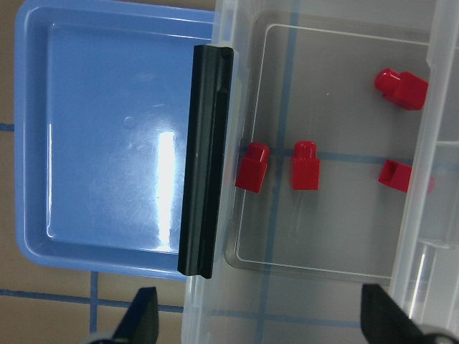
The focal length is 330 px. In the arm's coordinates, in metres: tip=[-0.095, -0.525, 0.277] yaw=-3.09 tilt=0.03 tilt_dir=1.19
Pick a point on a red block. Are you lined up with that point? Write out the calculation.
Red block: pixel (402, 89)
Going straight down, the gripper lands at: (244, 188)
Gap right in the image ~ 0.179 m
Gap up in the image ~ 0.118 m
Image right, in the arm's axes = (cos(yaw), sin(yaw)) = (cos(-3.09), sin(-3.09)) = (-0.999, -0.052)
Image up, in the arm's axes = (-sin(yaw), cos(yaw)) = (0.052, -0.999)
Move = gap right * image right + gap up * image up = 0.179 * (-0.999, -0.052) + 0.118 * (0.052, -0.999) = (-0.173, -0.127) m
New position = tip + move = (-0.095, -0.525) + (-0.173, -0.127) = (-0.268, -0.652) m
Length of the move = sqrt((-0.173)**2 + (-0.127)**2) = 0.215 m
Lined up (within 0.02 m)? 0.215 >= 0.02, so no
